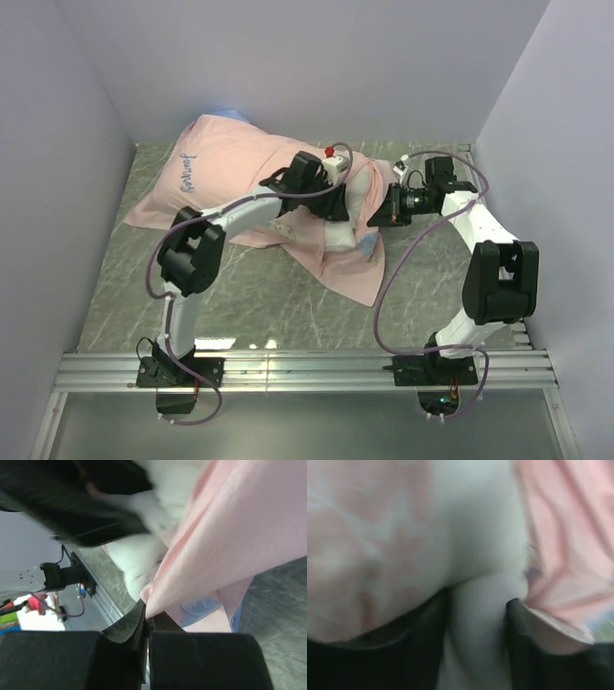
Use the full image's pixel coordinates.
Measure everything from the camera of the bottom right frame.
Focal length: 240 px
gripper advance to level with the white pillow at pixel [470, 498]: 2 centimetres.
